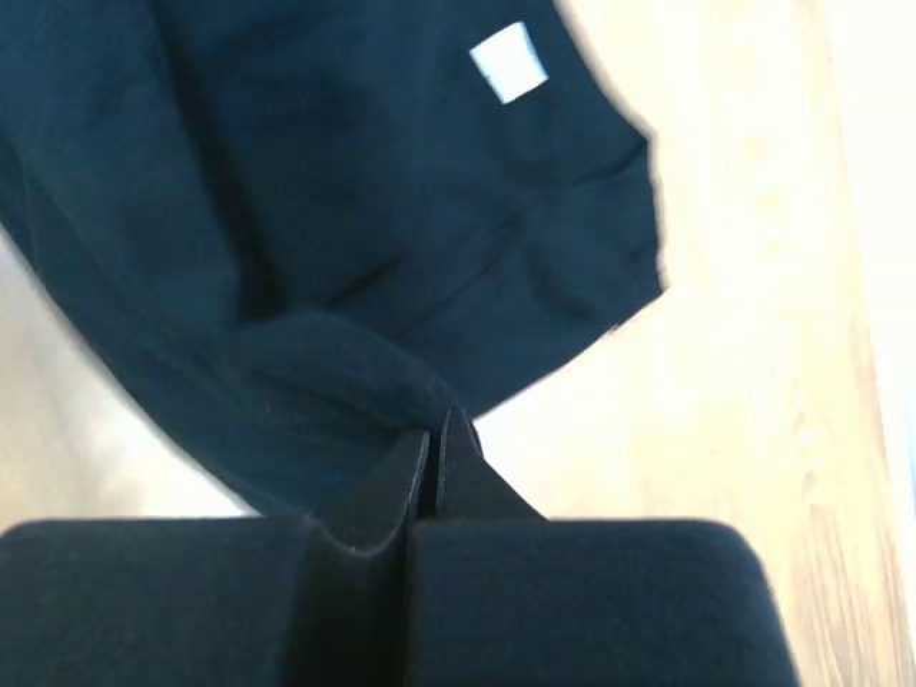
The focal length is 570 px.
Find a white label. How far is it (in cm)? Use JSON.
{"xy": [507, 60], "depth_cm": 29.0}
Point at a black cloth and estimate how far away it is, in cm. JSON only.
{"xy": [284, 208], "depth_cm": 26.3}
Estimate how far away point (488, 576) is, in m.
0.03
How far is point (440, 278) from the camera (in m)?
0.28
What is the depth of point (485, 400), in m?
0.30
